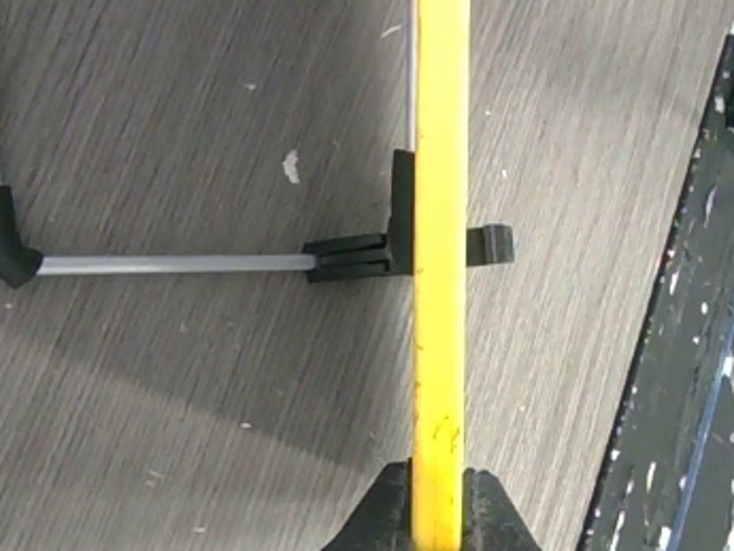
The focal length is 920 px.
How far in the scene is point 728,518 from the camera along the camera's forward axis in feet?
1.47

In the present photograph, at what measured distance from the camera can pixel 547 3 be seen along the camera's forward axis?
379 mm

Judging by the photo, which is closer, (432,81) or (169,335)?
(432,81)

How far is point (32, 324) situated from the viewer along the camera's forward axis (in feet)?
0.83

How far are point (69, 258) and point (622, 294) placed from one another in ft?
0.80

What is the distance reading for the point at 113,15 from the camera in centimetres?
26.9

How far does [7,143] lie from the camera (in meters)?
0.25

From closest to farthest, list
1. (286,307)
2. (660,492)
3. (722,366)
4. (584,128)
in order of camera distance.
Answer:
(286,307), (584,128), (660,492), (722,366)

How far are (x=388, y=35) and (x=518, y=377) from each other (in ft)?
0.45

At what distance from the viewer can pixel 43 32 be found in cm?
25.7

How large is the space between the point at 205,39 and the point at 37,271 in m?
0.09

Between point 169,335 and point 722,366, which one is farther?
point 722,366

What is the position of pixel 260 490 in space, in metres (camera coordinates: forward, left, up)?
(0.290, 0.033, -0.068)

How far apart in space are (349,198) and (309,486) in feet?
0.32

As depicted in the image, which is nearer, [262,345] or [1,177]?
[1,177]

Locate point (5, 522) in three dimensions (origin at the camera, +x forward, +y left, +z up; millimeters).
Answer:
(244, 95, -65)

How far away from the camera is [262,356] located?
293 millimetres

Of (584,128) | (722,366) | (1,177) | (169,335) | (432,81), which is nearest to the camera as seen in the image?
(432,81)

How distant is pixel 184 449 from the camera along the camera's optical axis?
0.903 ft

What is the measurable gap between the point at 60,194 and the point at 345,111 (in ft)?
0.33

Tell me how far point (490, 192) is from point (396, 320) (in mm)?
67

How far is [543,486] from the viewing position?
0.37m

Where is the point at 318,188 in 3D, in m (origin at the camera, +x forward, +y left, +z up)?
(0.309, 0.015, 0.028)
